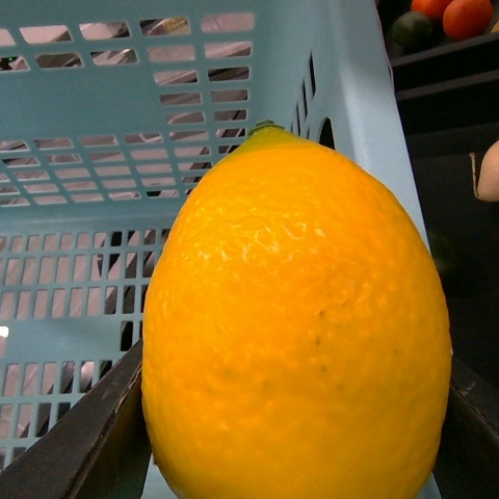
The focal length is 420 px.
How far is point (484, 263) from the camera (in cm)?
46.7
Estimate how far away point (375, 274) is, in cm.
6.5
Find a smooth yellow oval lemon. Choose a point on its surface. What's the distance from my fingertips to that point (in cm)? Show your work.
Where the fingertips would meet: pixel (279, 347), depth ≈ 10.0 cm
Smooth yellow oval lemon: pixel (293, 321), depth ≈ 6.2 cm
Ahead = object depth − fingertip depth = 6.2 − 10.0 = -3.8 cm
Right of the fingertips ≈ -0.1 cm
Down from the fingertips ≈ -1.2 cm
Straight-line distance = √(ahead² + right² + down²) = √((-3.8)² + (-0.1)² + (-1.2)²) = 4.0 cm
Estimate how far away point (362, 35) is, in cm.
15.5
